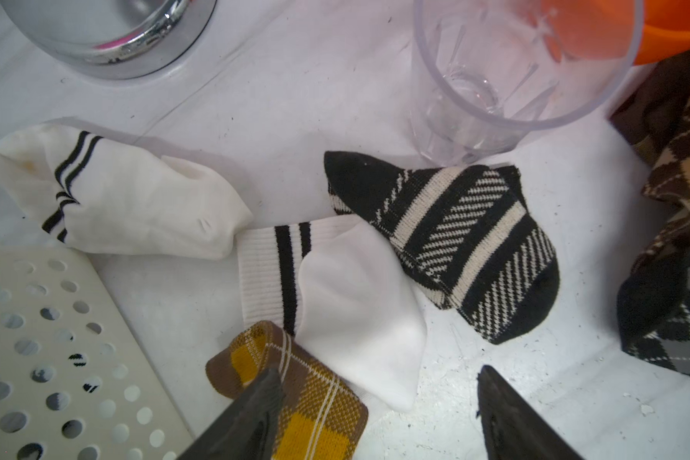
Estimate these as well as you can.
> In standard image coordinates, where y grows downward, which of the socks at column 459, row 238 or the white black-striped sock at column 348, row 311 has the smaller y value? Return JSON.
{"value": "the socks"}
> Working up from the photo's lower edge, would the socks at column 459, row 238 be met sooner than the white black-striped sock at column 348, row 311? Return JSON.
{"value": "no"}
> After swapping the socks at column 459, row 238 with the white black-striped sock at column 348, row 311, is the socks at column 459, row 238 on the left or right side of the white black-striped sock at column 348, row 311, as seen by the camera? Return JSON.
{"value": "left"}
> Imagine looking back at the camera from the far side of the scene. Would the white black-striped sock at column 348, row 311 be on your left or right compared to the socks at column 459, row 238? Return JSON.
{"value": "right"}
